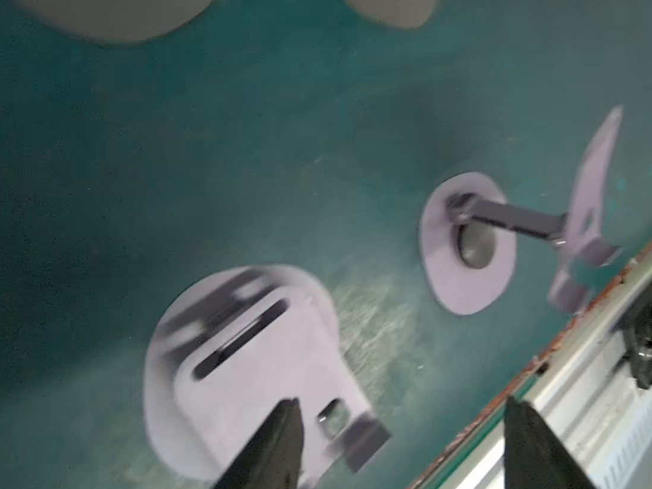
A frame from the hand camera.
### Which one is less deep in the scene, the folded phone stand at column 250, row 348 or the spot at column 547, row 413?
The folded phone stand at column 250, row 348

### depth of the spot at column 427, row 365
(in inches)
About 9.2 inches

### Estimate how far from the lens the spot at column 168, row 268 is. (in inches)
About 7.1 inches

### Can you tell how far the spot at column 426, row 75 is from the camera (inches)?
About 9.1 inches

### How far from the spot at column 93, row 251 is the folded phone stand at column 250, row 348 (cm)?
About 6.6 centimetres

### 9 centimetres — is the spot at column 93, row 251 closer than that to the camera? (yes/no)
No

